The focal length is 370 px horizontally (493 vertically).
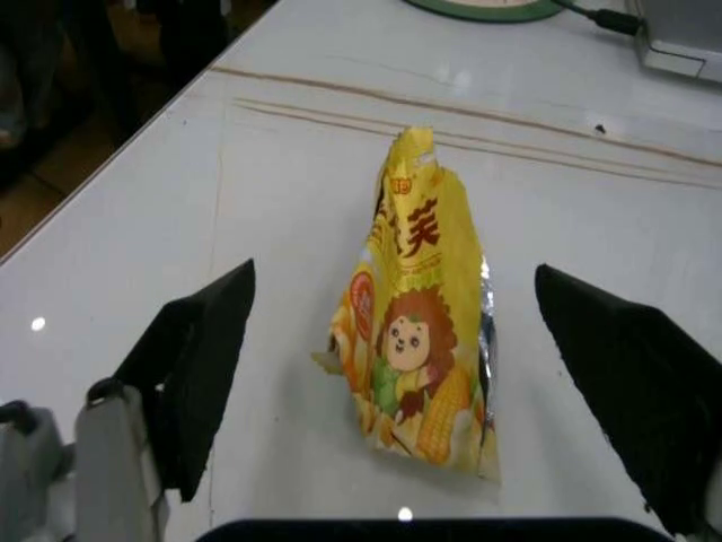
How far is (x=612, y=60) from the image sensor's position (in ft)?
0.872

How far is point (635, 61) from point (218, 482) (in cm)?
33.5

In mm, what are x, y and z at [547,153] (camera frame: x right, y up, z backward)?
(108, 53, -206)

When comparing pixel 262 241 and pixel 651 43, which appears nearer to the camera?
pixel 262 241

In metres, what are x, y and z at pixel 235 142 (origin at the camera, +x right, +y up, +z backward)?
(-0.070, 0.058, -0.210)

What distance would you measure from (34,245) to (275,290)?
11.9cm

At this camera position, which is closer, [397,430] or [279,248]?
[397,430]

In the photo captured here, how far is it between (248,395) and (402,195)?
0.078 meters

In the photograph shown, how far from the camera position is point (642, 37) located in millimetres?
271

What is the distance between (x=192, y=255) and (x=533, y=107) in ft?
0.692

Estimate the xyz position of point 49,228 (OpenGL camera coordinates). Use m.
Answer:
(-0.150, 0.018, -0.176)

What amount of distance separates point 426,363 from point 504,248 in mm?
76

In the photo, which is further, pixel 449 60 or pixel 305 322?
pixel 449 60

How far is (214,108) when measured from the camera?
0.753ft

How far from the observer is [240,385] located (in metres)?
0.133

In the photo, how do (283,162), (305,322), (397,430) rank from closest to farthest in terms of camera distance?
(397,430)
(305,322)
(283,162)

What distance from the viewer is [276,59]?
10.32 inches

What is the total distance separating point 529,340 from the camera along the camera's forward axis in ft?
0.471

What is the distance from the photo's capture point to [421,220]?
0.132 meters

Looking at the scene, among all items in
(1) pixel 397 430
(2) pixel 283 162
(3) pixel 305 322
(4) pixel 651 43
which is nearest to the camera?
(1) pixel 397 430

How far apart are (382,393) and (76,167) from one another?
1.748m

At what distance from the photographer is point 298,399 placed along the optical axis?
130 mm

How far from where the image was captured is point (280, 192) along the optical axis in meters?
0.187
